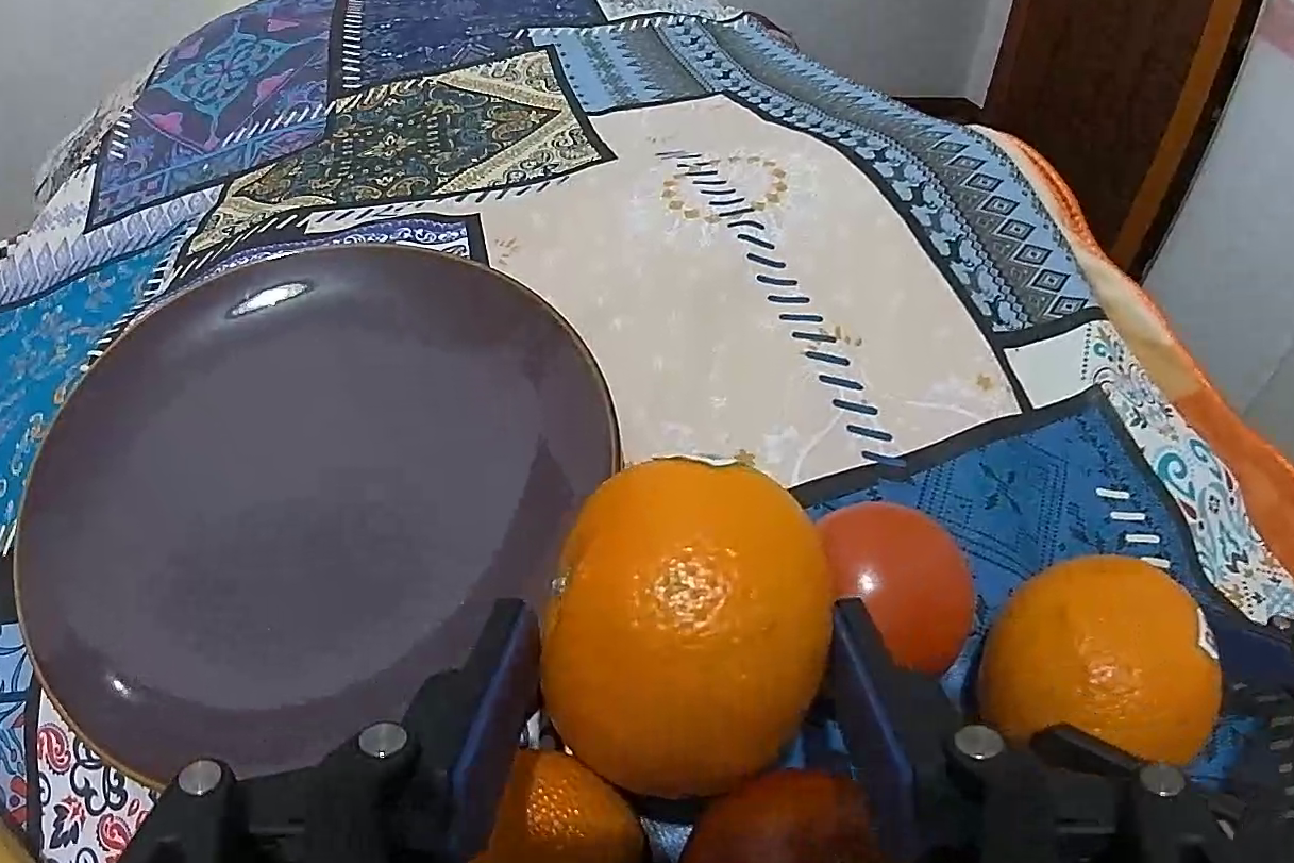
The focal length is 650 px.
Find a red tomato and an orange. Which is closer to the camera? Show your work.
Red tomato: at (890, 557), depth ~ 13.4 cm
Orange: at (689, 614), depth ~ 9.7 cm
Comparison: 9.7 < 13.4
Closer to the camera: orange
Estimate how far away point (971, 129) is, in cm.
28.9
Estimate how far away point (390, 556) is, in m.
0.16
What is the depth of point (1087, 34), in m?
1.35
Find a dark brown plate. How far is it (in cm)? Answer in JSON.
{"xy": [282, 508], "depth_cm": 16.1}
